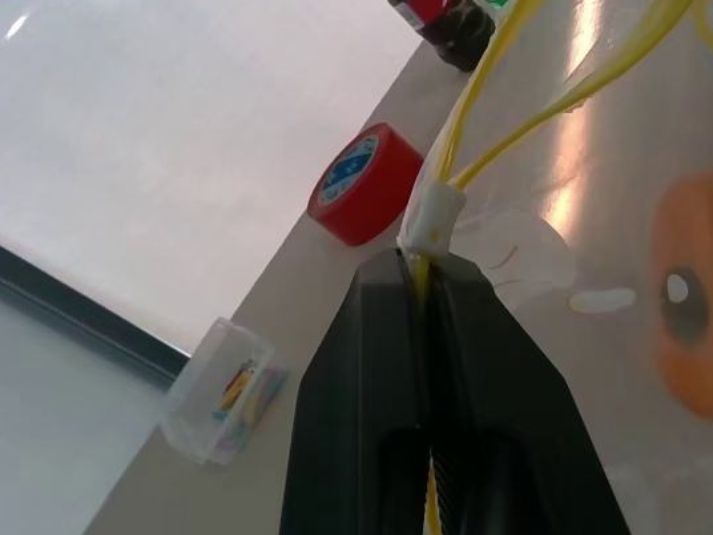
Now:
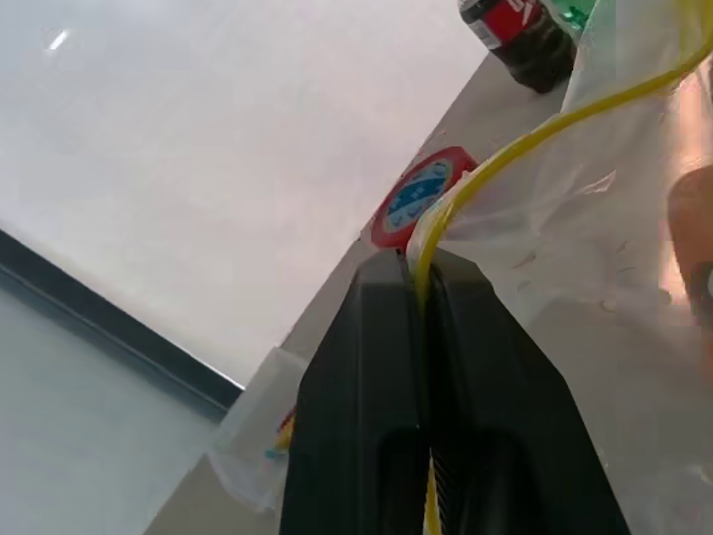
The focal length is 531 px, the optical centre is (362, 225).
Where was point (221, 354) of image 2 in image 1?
[179, 333]
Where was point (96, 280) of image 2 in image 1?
[50, 264]
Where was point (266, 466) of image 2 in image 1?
[213, 426]
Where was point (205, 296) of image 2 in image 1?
[161, 277]
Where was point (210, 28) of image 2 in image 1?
[155, 13]
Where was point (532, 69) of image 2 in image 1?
[455, 49]
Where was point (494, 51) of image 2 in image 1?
[419, 31]
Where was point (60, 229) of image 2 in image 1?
[11, 215]
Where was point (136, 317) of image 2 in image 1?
[92, 300]
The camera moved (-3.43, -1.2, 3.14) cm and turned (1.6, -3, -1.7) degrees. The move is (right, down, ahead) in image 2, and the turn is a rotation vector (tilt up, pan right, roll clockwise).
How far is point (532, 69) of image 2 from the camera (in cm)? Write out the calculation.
Match in image 1: (455, 49)
Lens distortion: small
Without the rotation = (455, 49) rotated by (-1.6, 3, 1.7) degrees = (488, 67)
Disparity in x = 488 − 532 = -44 px
Pixels from centre = 488 − 362 = 126 px
Depth = (focal length × move right − pixels from centre × move ahead) / disparity = (531 × (-3.43) − 126 × 3.14) / (-44) = (-1821.33 − 395.64) / (-44) = -2216.97 / (-44) = 50.4 cm
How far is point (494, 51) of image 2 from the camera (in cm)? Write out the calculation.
Match in image 1: (419, 31)
Lens distortion: small
Without the rotation = (419, 31) rotated by (-1.6, 3, 1.7) degrees = (452, 48)
Disparity in x = 452 − 494 = -42 px
Pixels from centre = 452 − 362 = 90 px
Depth = (focal length × move right − pixels from centre × move ahead) / disparity = (531 × (-3.43) − 90 × 3.14) / (-42) = (-1821.33 − 282.6) / (-42) = -2103.93 / (-42) = 50.1 cm
